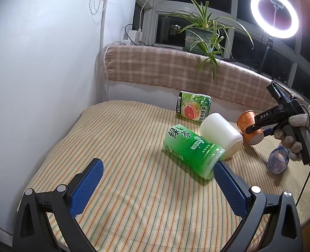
Which of the plaid-covered ledge at column 167, row 67 or the green tea bottle at column 192, row 151 is the shorter distance from the camera? Answer in JSON. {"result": "green tea bottle"}
Which of the plant at column 202, row 35 or the green grapefruit packet at column 192, row 110 is the shorter distance from the camera? Answer in JSON. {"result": "green grapefruit packet"}
Which of the white cup at column 221, row 133 or pixel column 129, row 221 is the shorter distance from the camera? Answer in JSON. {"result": "pixel column 129, row 221"}
Which of pixel column 232, row 97 or pixel column 170, row 133 is the shorter distance from the camera? Answer in JSON. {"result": "pixel column 170, row 133"}
Which of pixel column 118, row 96 or pixel column 79, row 177 is the shorter distance from the camera? Answer in JSON. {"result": "pixel column 79, row 177"}
depth of pixel column 66, row 127
Report lengths in mm. Answer in JSON. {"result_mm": 348}
Say the depth of pixel column 93, row 33. Report lengths in mm. Answer in JSON. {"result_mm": 345}
